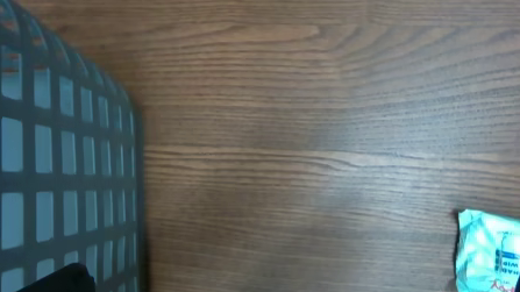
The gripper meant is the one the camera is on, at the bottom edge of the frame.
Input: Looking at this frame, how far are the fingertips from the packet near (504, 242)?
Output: Estimated at 283mm.
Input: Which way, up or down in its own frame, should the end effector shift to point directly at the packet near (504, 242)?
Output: It's down in the gripper's frame.
